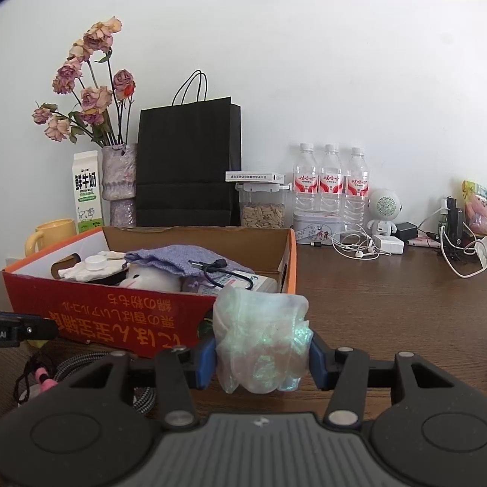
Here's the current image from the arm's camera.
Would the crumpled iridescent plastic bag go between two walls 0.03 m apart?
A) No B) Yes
A
